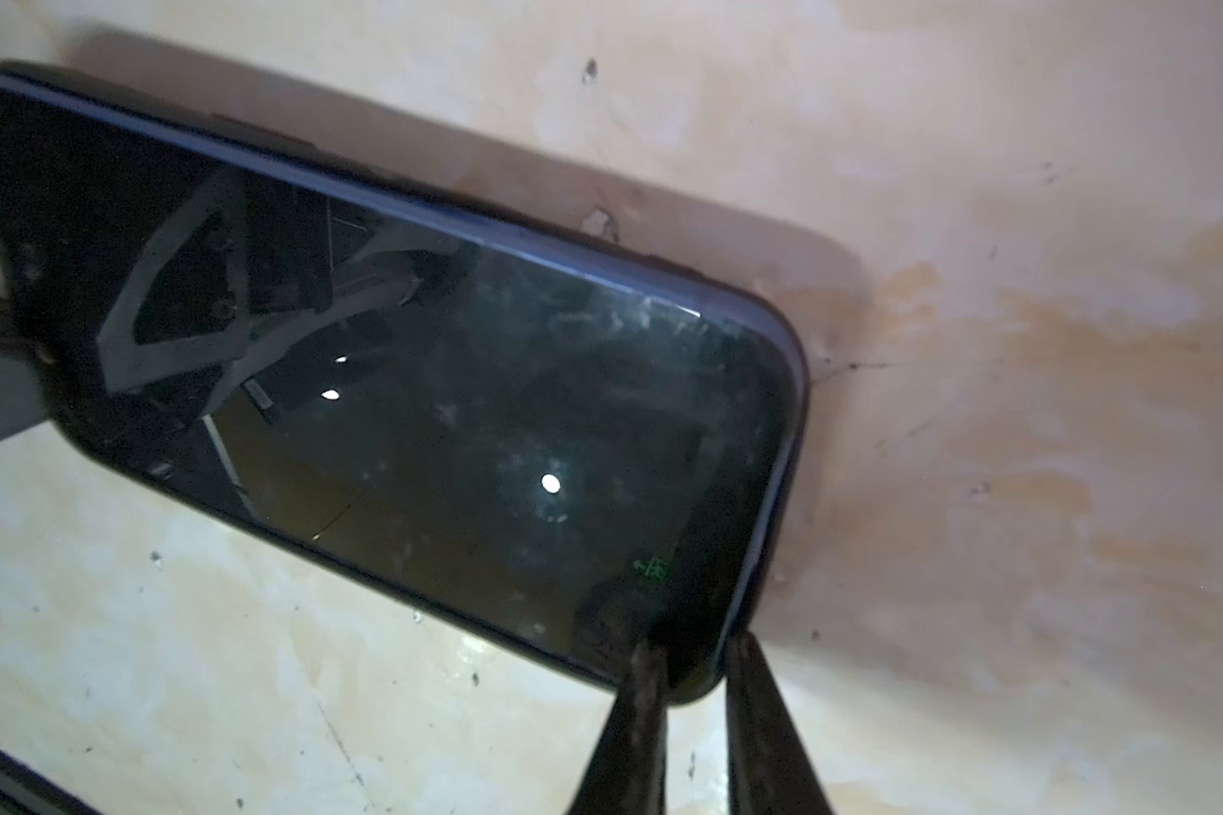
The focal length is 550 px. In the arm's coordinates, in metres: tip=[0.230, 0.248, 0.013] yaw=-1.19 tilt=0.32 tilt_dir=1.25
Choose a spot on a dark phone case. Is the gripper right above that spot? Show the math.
Dark phone case: pixel (64, 87)
Where the gripper would land: (686, 665)
Gap right in the picture ≈ -0.103 m
Gap up in the picture ≈ 0.089 m
Picture right, in the arm's axes = (cos(yaw), sin(yaw)) = (cos(-1.19), sin(-1.19)) = (0.372, -0.928)
Picture up, in the arm's axes = (-sin(yaw), cos(yaw)) = (0.928, 0.372)
Move = gap right * picture right + gap up * picture up = -0.103 * (0.372, -0.928) + 0.089 * (0.928, 0.372) = (0.044, 0.129) m
Target = tip + move = (0.230, 0.248) + (0.044, 0.129) = (0.274, 0.377) m
Length of the move = sqrt(0.044^2 + 0.129^2) = 0.136 m
Lined up (within 0.02 m)? 0.136 >= 0.02, so no
